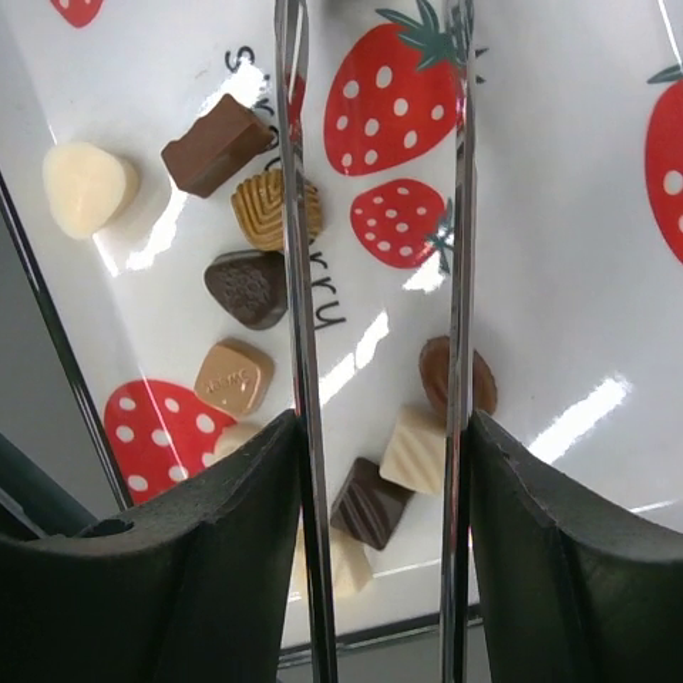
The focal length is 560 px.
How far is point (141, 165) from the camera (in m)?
0.211
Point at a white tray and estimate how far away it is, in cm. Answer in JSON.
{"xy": [672, 384], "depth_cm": 19.9}
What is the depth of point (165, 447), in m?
0.227
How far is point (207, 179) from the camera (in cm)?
20.0
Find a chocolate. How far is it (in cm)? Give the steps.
Pixel: (229, 135)
Edges: (175, 183), (254, 114)
Apparent size = sqrt((254 - 175)**2 + (183 - 114)**2) = 105 px
Real size ~ 3.7 cm
Depth = focal length * real size / apparent size = 560 * 3.7 / 105 = 19.7 cm
